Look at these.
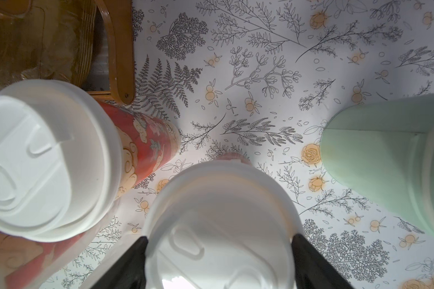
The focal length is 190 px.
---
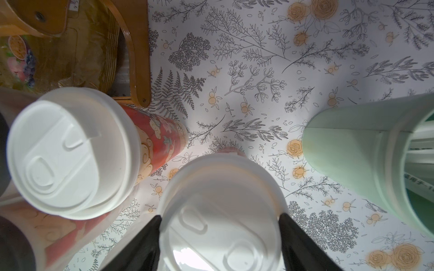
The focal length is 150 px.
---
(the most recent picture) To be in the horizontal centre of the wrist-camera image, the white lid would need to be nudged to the right.
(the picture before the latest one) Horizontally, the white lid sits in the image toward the left.
